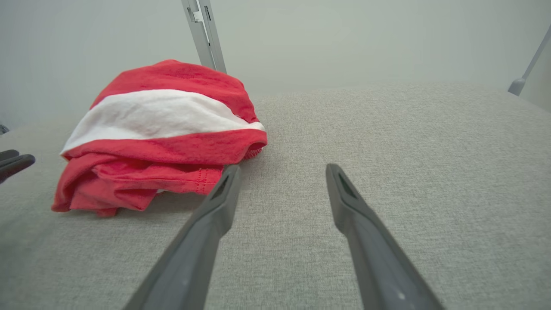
I'm curious how long the garment is. No need to be exact. Tell me briefly. -> Based on the photo, the length of the garment is estimated at 7 in.
